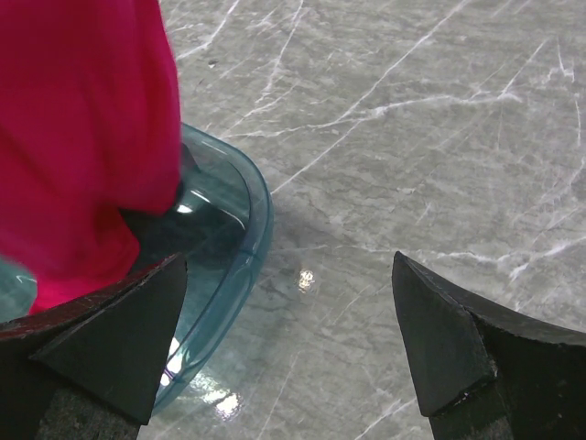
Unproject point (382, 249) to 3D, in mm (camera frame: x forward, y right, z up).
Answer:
(344, 78, -30)

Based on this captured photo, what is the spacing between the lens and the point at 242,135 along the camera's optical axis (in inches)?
16.68

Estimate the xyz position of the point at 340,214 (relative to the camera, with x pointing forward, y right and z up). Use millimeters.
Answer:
(365, 40, 4)

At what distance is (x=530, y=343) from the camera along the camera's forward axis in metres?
0.060

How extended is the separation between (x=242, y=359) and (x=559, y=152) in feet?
1.206

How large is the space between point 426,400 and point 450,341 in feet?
0.098

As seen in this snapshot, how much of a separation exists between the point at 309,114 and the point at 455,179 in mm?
178

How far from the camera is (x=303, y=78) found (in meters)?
0.443

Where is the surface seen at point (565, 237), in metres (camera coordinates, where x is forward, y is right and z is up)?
(0.322, 0.240, -0.018)

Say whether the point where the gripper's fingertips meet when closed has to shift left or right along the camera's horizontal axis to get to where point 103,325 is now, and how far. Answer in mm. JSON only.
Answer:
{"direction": "left", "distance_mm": 43}

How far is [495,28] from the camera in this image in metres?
0.427

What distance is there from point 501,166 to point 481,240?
0.276ft

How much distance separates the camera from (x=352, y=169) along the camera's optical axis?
384mm

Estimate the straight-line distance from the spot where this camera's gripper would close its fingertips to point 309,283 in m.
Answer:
0.199

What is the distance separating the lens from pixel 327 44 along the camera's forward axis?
1.505 ft

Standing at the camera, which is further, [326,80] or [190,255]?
[326,80]

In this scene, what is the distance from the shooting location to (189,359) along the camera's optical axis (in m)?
0.255

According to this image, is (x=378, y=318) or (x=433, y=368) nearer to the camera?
(x=433, y=368)

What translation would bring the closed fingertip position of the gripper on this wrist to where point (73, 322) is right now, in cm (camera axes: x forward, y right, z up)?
(-7.0, -4.5, -0.5)

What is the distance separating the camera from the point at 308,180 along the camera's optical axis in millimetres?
386

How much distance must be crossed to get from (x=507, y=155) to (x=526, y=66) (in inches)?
4.77

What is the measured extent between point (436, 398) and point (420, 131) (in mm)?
335

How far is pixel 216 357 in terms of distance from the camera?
0.330 metres

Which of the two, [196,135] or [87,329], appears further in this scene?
[196,135]

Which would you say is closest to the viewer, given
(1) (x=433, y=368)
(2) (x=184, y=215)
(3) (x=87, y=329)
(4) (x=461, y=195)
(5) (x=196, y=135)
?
(3) (x=87, y=329)

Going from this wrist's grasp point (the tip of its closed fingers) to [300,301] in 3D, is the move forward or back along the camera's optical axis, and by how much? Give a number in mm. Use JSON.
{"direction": "forward", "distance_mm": 188}

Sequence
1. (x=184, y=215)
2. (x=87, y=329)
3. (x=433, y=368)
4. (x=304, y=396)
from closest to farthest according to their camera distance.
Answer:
(x=87, y=329), (x=433, y=368), (x=304, y=396), (x=184, y=215)
